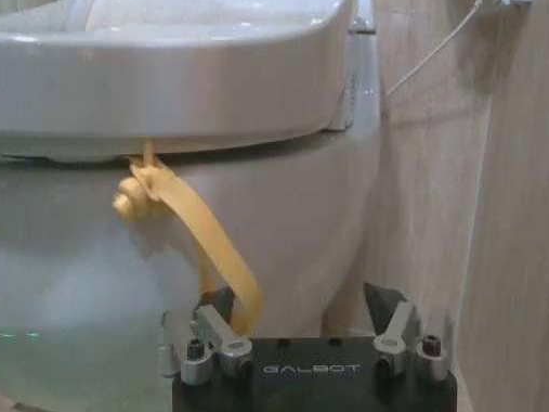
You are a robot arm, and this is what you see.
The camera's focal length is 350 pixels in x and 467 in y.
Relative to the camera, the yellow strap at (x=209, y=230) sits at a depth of 7 in.
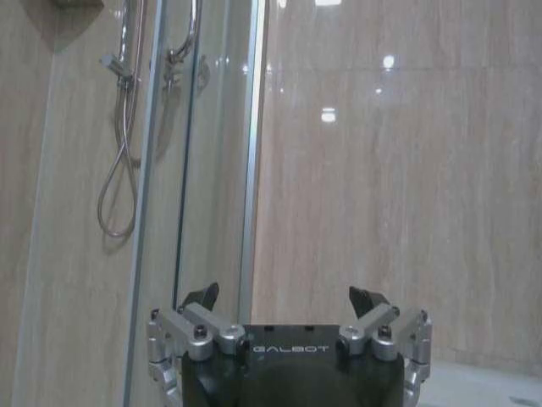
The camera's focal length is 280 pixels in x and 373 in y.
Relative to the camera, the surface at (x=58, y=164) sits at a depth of 37 in.
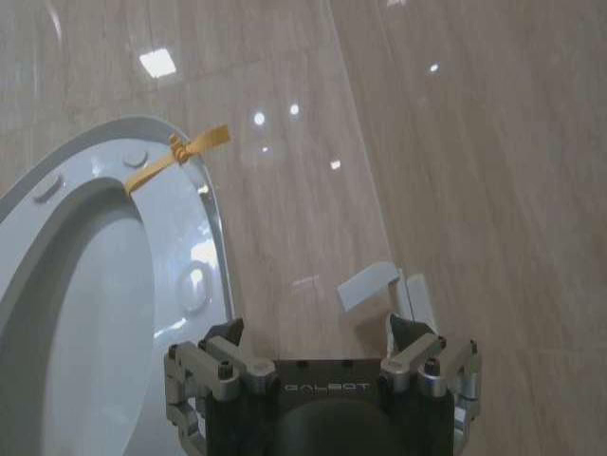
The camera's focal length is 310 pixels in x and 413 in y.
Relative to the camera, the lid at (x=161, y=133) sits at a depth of 16 in.
